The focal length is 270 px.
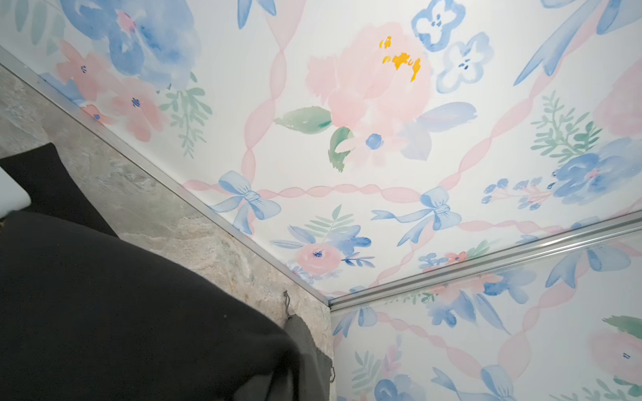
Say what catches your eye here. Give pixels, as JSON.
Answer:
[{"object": "black pouch", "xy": [84, 322]}]

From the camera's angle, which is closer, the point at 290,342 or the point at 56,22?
the point at 290,342

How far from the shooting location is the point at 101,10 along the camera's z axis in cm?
30.4

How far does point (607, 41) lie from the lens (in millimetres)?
408

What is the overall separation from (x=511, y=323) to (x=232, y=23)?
2.581 ft

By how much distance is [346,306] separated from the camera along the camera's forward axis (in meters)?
0.848

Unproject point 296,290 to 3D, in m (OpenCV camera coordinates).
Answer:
(-0.067, 0.223, 0.691)

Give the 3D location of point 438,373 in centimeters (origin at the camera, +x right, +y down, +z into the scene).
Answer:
(27.9, 39.0, 65.5)

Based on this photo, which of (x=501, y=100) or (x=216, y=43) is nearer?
(x=216, y=43)

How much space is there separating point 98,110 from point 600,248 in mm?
1015

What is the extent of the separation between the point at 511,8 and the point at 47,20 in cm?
56.5

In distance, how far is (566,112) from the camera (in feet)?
1.555

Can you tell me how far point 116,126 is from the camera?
397 mm

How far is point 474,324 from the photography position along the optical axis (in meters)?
0.679

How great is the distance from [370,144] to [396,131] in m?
0.044

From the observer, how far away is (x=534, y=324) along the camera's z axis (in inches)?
24.71

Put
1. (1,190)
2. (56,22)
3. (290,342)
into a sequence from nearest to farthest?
(290,342) < (1,190) < (56,22)

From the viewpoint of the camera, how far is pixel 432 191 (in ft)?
1.861
